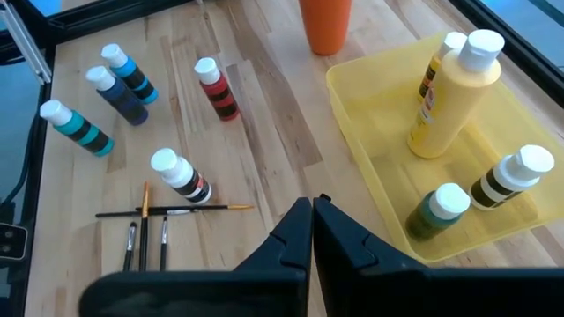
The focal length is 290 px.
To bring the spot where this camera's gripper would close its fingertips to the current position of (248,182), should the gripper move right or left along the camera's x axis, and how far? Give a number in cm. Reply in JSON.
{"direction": "left", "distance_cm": 6.4}

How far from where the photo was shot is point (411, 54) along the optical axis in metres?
0.39

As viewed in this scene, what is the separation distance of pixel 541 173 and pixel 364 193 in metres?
0.17

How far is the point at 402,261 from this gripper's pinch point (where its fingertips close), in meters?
0.05

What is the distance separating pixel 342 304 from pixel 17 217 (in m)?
0.51

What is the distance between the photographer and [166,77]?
0.50 m

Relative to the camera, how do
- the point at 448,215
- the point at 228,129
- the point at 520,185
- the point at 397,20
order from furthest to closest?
the point at 397,20, the point at 228,129, the point at 520,185, the point at 448,215

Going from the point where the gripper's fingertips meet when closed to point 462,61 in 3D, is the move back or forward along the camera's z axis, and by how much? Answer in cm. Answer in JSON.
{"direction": "forward", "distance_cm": 13.7}

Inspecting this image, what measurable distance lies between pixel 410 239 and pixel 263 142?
22.5cm

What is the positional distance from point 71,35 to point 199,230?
526 mm

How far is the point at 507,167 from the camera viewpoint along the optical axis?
0.873 feet

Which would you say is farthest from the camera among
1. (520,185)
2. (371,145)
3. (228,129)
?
(228,129)

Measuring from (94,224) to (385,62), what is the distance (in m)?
0.45

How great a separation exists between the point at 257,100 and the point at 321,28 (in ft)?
0.46

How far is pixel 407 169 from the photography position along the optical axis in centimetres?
36.2

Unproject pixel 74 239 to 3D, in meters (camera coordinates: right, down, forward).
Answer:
(-0.284, 0.106, 0.375)

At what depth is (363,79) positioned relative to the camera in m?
0.40

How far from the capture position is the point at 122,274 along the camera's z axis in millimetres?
34

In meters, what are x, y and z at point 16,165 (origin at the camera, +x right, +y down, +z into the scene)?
(-0.426, 0.009, 0.443)

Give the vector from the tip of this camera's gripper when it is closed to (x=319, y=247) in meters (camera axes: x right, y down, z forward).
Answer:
(-0.001, 0.008, -0.023)

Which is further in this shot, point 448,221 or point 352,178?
point 352,178

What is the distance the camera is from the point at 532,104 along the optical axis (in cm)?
38.3

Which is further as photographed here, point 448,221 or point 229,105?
point 229,105

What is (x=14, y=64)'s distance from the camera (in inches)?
22.35

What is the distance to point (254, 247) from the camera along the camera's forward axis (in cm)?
34.1

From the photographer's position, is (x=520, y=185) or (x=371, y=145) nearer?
(x=520, y=185)

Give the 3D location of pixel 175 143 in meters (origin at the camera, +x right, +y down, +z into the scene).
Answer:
(-0.169, -0.024, 0.428)
